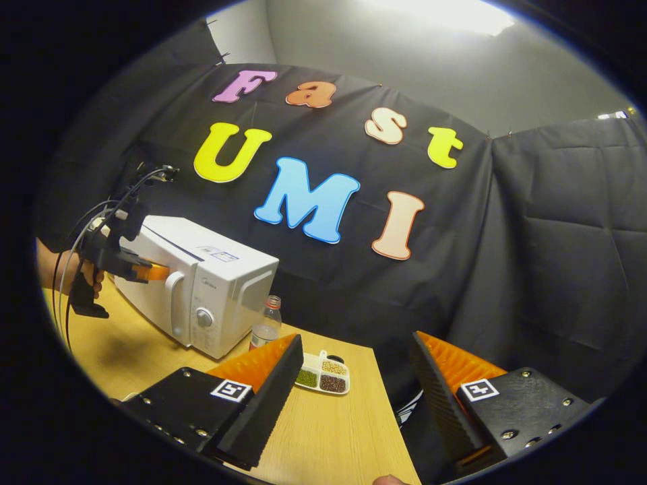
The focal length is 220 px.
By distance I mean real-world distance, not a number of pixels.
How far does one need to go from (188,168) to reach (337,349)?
3.510 ft

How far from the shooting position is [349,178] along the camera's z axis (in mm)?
810

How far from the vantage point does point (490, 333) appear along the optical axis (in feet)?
1.501

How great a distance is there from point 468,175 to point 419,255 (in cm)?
49.1

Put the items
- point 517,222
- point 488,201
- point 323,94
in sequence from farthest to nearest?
point 323,94
point 488,201
point 517,222

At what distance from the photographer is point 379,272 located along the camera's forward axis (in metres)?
0.796

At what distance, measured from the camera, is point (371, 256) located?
0.801 meters

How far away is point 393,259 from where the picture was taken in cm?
79.8

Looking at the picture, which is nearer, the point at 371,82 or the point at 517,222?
the point at 517,222

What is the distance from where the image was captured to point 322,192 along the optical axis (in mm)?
812

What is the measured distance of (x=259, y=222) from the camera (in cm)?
82.6

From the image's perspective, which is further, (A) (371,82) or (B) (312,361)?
(A) (371,82)

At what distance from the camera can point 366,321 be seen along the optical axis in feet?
2.600

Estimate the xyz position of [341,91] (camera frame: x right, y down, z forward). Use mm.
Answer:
(51, -849, 835)

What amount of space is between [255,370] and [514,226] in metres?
0.802

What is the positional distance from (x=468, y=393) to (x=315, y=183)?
0.841 metres

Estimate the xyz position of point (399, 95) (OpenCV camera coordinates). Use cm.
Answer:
(35.5, -87.8, 83.3)
